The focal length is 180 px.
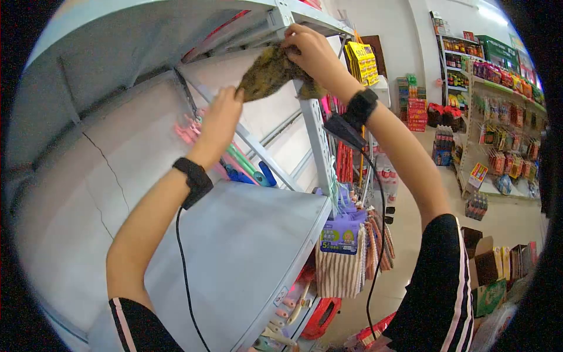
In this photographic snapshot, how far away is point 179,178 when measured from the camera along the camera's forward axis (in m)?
0.225

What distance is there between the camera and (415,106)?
2701 mm

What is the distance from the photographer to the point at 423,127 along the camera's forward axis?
275.8 cm

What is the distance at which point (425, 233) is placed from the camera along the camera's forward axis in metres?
0.178

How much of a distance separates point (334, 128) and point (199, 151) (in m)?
0.203

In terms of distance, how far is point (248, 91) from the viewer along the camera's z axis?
34.0 centimetres

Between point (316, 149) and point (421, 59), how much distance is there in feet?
13.608

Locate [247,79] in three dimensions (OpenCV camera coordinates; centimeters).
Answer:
(-6.6, -18.9, 32.8)

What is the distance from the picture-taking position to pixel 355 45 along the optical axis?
0.921 meters

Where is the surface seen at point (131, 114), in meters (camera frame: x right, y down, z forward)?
(-0.586, -0.230, 0.505)

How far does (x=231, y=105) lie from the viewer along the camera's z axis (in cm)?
28.0

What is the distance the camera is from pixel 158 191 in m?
0.208

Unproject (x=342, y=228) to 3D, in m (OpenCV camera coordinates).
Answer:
(0.184, 0.164, 0.487)

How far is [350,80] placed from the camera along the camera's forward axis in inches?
8.88
